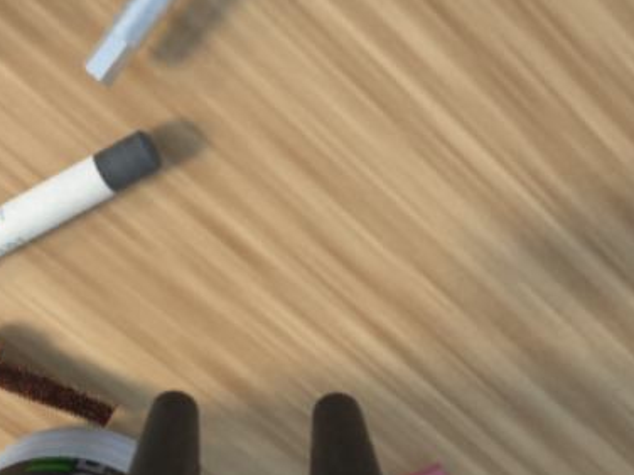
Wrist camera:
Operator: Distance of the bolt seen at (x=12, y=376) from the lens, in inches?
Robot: Depth: 5.6 in.
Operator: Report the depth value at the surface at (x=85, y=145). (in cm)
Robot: It's 13.9 cm away.
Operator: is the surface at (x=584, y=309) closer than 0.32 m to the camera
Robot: Yes.
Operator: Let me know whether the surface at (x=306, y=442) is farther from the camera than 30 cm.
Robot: No.
